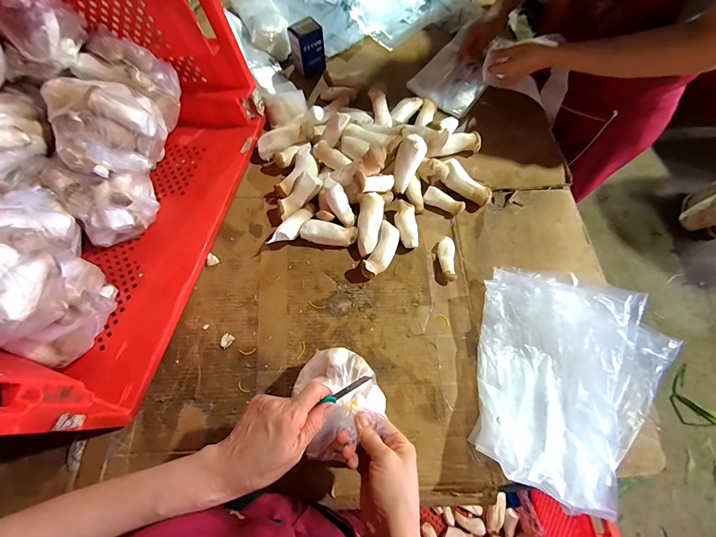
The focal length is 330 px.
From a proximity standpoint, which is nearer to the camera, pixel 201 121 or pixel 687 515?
pixel 201 121

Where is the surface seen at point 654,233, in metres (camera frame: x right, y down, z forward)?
(1.410, -0.167, 1.584)

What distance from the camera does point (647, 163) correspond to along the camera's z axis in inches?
66.40

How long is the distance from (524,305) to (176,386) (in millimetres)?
562

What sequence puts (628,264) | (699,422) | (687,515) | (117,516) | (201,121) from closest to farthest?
(117,516) < (201,121) < (687,515) < (699,422) < (628,264)

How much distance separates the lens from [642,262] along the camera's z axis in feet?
4.93

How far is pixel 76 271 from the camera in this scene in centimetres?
48.3

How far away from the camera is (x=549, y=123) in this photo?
0.74 meters

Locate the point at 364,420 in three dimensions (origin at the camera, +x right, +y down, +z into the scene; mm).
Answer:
(8, 170, 372)

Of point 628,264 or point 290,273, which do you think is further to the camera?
point 628,264

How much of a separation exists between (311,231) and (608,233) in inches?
62.71

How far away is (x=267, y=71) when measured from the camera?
71.1 centimetres

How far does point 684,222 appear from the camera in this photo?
1530 mm

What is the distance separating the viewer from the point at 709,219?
147.5cm

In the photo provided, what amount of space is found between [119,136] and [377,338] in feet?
1.64

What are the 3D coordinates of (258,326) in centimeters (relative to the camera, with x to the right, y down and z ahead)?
(-16.5, 9.6, 55.2)

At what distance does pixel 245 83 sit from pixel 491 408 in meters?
0.68

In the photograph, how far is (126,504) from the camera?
292mm

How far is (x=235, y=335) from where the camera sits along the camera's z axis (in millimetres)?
544

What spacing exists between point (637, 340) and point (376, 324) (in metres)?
0.39

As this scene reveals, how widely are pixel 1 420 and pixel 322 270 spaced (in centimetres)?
41.6

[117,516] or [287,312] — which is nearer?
[117,516]

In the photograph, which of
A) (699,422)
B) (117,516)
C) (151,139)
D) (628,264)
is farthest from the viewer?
(628,264)
